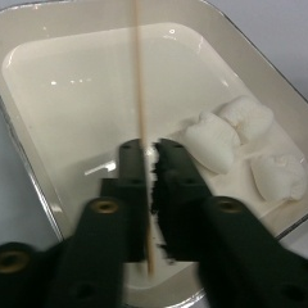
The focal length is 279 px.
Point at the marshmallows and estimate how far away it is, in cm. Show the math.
Location: (214, 138)
Opposite edges: (194, 123), (233, 162)
Size in pixels = √((233 − 194)² + (162 − 123)²) = 55 px
Real size ≈ 2.5 cm
Depth = focal length × real size ÷ size in pixels = 279 × 2.5 ÷ 55 = 12.7 cm
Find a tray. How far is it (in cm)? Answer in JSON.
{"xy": [52, 114], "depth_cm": 13.0}
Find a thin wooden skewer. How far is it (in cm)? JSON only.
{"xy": [138, 90], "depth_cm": 15.2}
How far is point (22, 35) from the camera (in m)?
0.143
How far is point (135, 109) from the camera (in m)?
0.144
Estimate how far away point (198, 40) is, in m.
0.186
